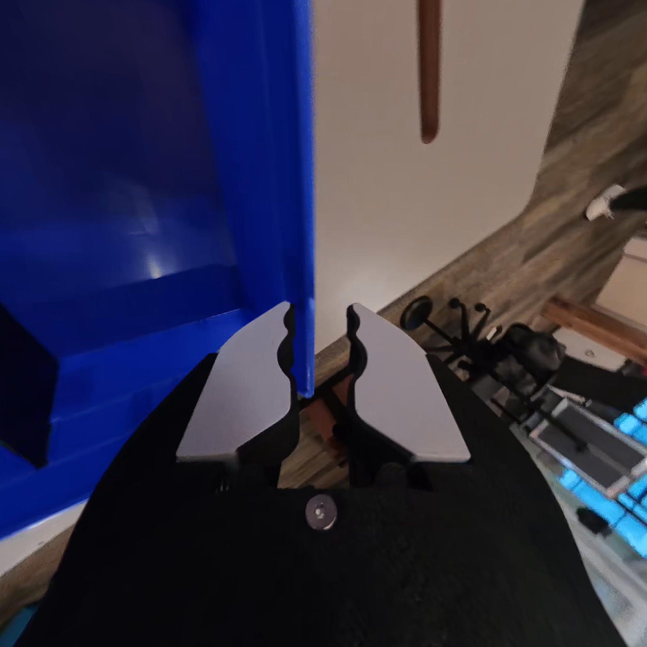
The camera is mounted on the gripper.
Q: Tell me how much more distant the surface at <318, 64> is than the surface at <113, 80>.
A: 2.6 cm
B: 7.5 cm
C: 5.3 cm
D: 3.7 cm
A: D: 3.7 cm
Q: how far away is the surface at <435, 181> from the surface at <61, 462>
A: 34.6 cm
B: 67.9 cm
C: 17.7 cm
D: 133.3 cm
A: A: 34.6 cm
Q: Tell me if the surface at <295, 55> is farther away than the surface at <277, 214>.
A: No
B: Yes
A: A: No
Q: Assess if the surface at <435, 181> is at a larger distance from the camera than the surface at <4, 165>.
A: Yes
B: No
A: A: Yes
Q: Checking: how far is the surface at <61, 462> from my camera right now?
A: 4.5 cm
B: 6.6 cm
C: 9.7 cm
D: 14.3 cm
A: D: 14.3 cm
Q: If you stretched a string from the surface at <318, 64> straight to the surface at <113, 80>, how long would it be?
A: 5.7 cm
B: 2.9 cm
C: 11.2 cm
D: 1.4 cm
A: C: 11.2 cm
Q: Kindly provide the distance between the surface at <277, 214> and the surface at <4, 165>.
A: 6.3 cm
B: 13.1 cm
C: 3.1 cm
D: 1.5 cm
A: B: 13.1 cm
